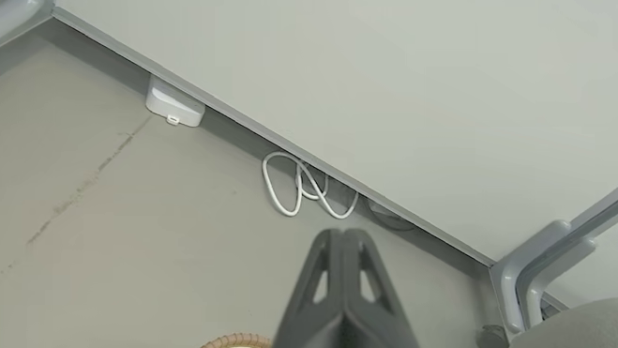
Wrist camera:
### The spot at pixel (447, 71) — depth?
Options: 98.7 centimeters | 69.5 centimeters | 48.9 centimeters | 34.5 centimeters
69.5 centimeters

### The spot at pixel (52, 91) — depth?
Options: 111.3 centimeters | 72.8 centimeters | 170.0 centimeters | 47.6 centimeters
72.8 centimeters

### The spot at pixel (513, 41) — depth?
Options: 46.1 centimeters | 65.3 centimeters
65.3 centimeters

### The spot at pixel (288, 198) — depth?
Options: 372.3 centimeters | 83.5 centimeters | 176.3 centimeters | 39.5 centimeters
83.5 centimeters

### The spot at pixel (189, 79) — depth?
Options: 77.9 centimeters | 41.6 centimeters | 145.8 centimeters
77.9 centimeters

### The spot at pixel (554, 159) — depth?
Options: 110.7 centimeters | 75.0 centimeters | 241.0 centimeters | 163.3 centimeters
75.0 centimeters

